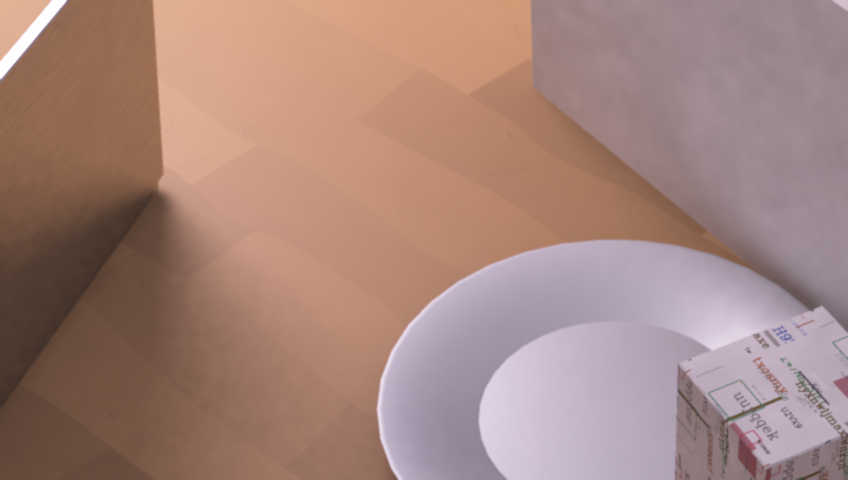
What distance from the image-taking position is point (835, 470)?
0.988m

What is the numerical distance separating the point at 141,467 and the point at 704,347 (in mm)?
321

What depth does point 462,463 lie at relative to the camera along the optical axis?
1248 mm

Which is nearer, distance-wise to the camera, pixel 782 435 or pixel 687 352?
pixel 782 435

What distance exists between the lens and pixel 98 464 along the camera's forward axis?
4.181ft

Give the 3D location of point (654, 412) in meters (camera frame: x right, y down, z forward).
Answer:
(0.126, 0.094, 1.276)

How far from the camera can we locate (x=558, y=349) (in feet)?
4.318

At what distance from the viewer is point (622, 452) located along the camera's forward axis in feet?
4.117

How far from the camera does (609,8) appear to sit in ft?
4.523

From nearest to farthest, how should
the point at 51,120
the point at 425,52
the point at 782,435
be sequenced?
1. the point at 782,435
2. the point at 51,120
3. the point at 425,52

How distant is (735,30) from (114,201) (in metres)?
0.380

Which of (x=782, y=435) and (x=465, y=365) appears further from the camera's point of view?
(x=465, y=365)

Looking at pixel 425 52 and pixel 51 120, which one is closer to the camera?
pixel 51 120

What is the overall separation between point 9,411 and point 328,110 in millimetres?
311

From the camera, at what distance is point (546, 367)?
130.6 centimetres

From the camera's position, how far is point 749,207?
4.392 ft

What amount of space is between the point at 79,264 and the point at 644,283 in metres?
0.328

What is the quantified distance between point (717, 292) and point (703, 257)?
1.04 inches

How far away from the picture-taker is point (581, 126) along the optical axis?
146.9 cm

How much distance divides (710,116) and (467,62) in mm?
239

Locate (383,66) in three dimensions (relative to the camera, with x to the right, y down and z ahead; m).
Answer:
(-0.027, -0.114, 1.527)

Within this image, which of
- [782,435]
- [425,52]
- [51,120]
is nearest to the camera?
[782,435]

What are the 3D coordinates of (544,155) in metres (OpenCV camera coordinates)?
(0.075, -0.053, 1.450)
